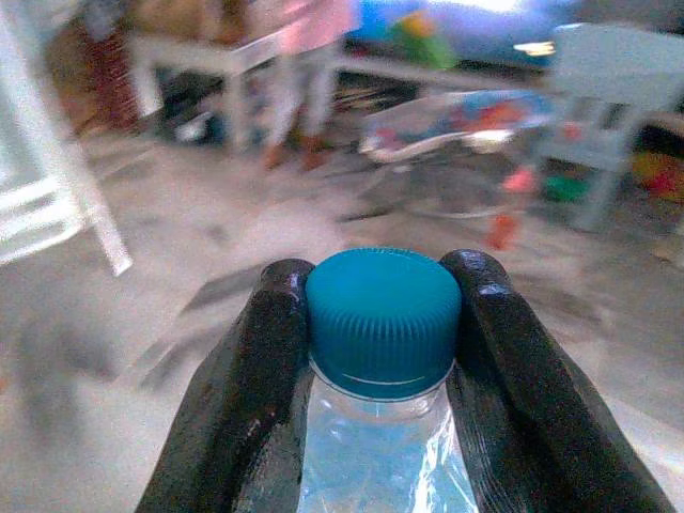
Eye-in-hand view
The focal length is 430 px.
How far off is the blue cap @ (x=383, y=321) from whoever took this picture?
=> around 0.071 m
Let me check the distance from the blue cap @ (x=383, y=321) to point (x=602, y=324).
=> around 1.216 m
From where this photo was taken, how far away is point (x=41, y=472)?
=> around 0.787 m
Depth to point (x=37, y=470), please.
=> around 0.790 m
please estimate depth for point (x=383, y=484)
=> around 0.102 m
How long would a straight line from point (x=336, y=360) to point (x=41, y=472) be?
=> around 0.977 m
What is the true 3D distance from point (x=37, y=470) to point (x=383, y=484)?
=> around 0.955 m
